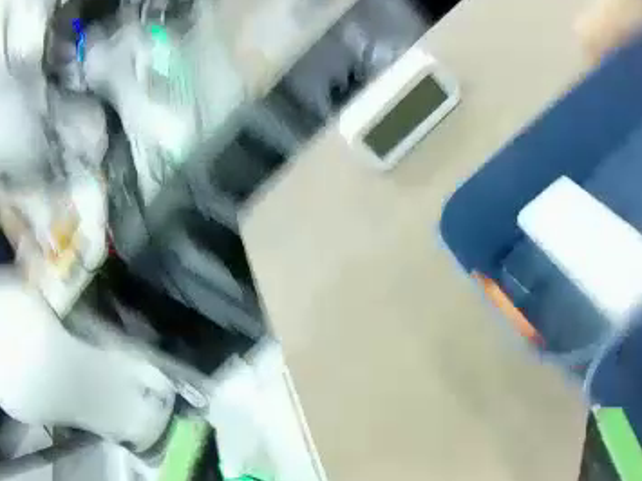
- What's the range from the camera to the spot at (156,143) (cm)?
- 176.9cm
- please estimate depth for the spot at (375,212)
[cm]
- 73.7cm
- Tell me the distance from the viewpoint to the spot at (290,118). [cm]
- 180.9cm
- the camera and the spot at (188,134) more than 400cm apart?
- nope
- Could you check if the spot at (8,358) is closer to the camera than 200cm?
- yep
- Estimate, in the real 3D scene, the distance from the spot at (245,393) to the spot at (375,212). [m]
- 0.411m
